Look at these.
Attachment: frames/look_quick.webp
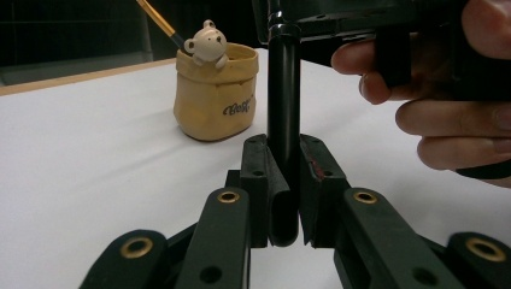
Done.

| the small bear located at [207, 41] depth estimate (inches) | 7.8 |
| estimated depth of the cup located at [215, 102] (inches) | 9.1 |
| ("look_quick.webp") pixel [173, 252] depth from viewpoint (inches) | 2.5 |
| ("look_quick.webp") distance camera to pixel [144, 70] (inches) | 16.6 |
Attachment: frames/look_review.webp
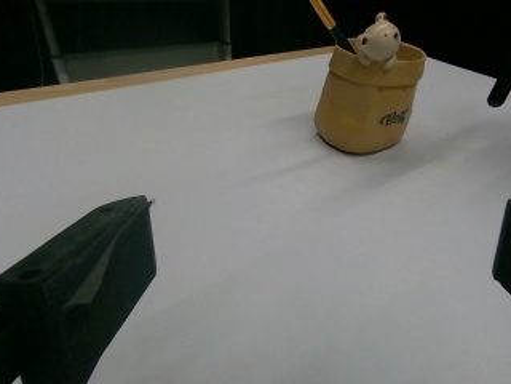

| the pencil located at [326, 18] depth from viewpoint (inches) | 10.2 |
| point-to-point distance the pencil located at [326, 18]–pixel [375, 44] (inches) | 2.1 |
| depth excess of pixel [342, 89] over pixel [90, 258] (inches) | 7.9 |
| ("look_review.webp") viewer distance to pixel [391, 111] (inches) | 10.4 |
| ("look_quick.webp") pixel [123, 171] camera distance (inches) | 8.3 |
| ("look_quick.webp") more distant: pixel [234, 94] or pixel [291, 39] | pixel [234, 94] |
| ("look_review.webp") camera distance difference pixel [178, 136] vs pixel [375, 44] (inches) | 3.1 |
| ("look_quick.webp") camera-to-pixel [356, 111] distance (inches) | 13.4 |
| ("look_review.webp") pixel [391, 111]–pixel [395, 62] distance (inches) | 1.5 |
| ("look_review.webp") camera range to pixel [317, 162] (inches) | 10.9 |
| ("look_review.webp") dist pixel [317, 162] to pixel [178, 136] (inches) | 4.8 |
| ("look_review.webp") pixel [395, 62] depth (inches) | 9.6 |
